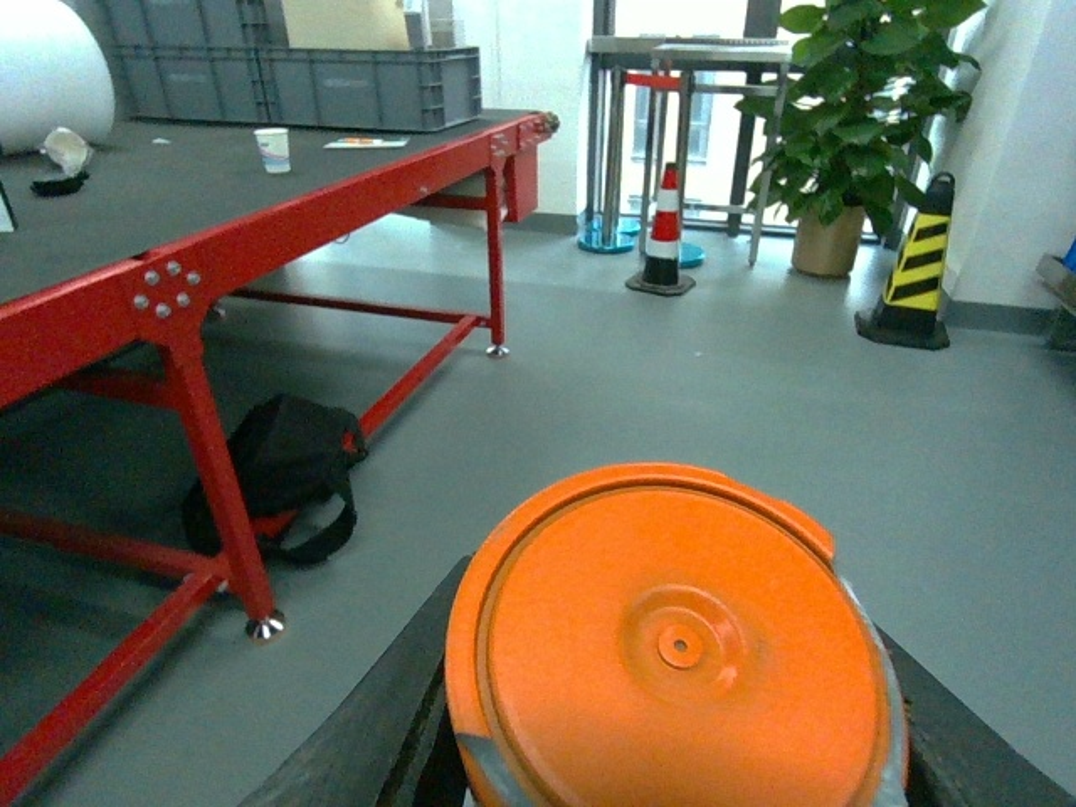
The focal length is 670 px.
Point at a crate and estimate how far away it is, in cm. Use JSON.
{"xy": [379, 91], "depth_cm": 206.7}
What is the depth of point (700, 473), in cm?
7.6
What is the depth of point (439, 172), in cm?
183.3
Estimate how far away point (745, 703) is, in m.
0.064
